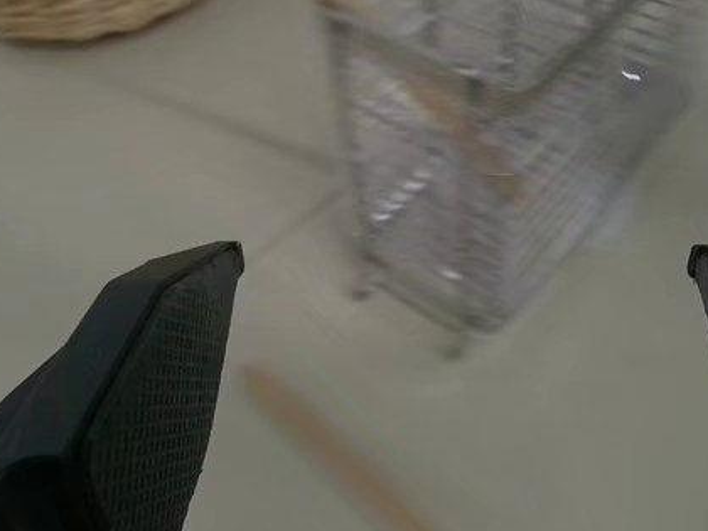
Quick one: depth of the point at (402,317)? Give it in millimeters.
292 mm.

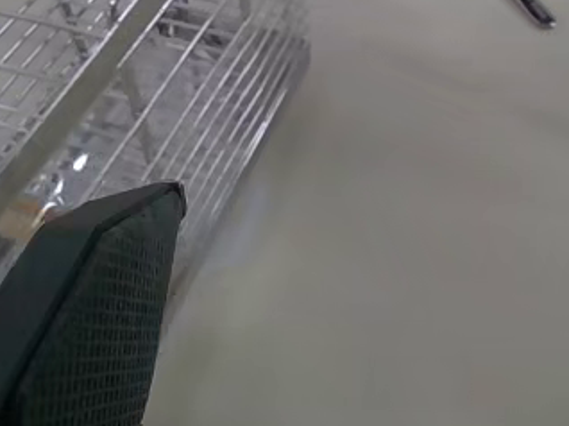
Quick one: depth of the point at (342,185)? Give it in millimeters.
313 mm.

